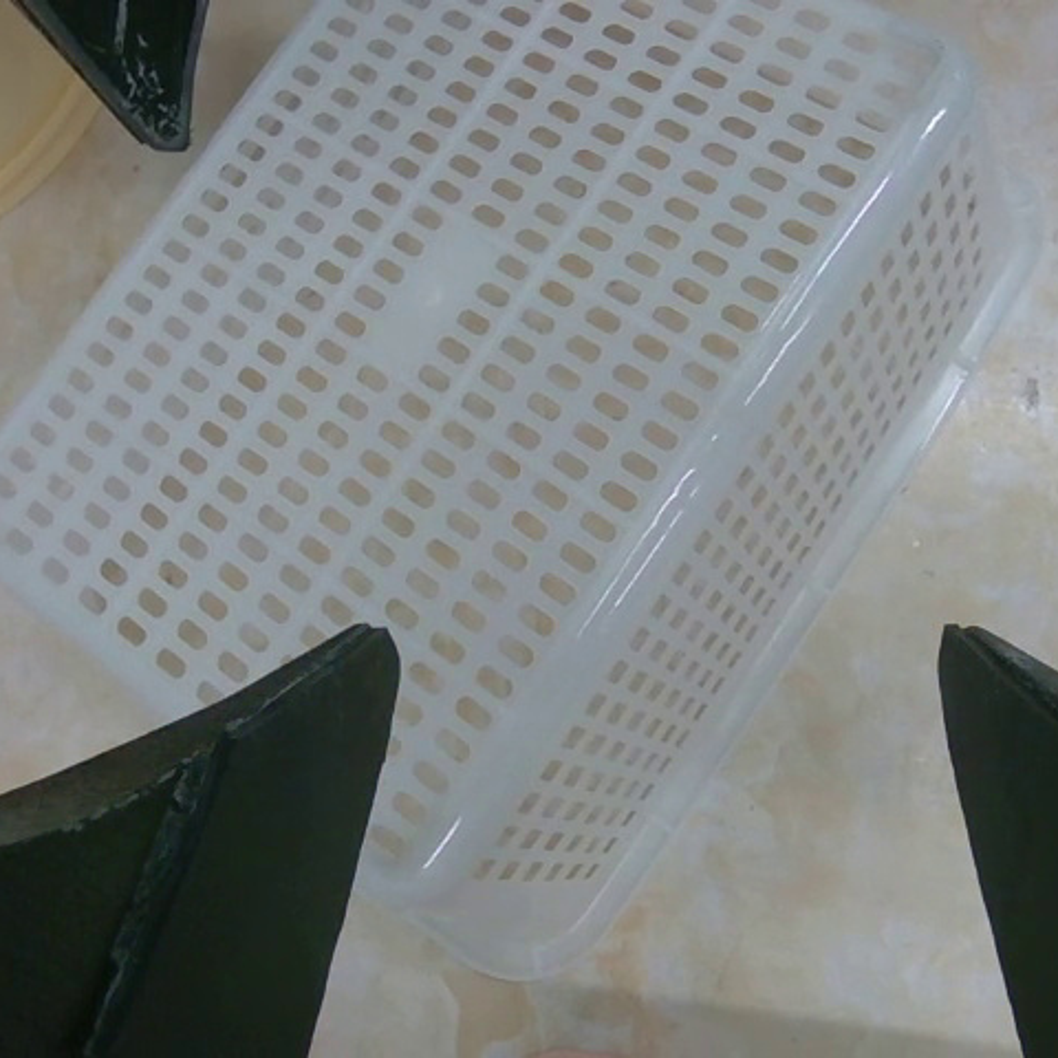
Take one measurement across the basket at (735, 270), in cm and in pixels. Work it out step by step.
Real size ≈ 24.4 cm
Opposite edges: (210, 148), (827, 592)
Size in pixels = √((827 − 210)² + (592 − 148)²) = 760 px
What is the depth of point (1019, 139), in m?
0.35
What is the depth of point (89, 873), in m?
0.07
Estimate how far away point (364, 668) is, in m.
0.13
